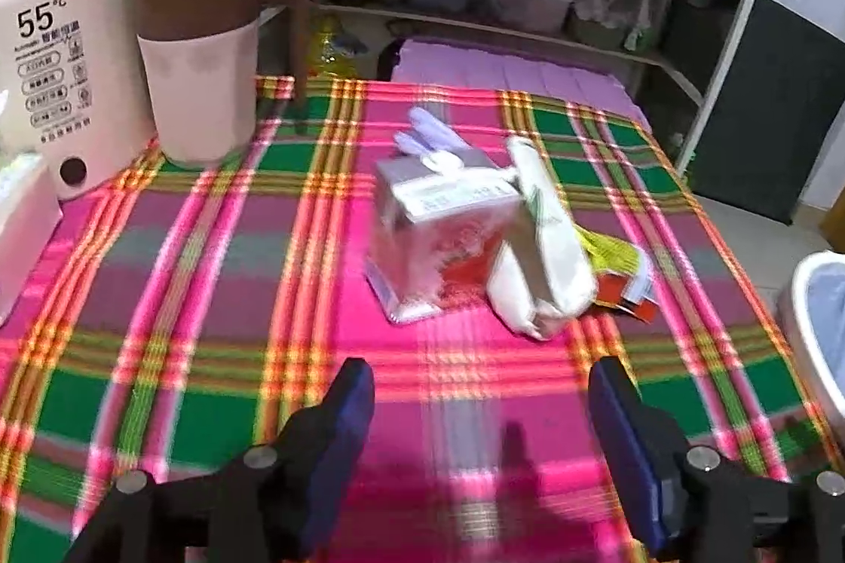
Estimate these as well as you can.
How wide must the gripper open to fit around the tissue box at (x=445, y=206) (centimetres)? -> 5.5
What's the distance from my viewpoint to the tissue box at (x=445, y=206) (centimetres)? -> 17.2
